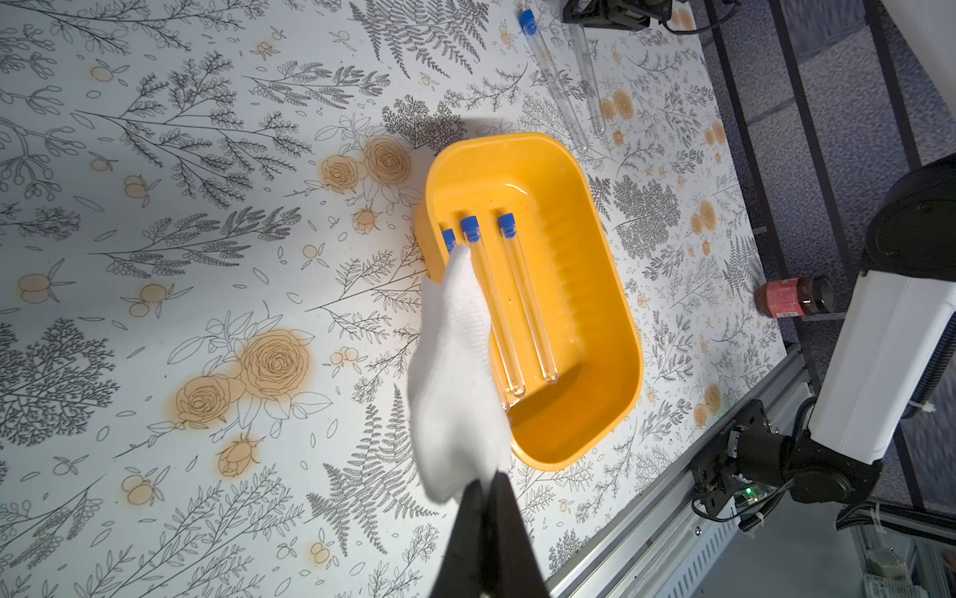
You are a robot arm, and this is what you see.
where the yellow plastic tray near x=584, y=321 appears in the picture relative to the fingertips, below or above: above
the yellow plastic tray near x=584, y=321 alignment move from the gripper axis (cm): right 10.6 and down 9.1
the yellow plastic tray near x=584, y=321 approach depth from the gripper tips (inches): 9.4
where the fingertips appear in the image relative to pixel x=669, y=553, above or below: above
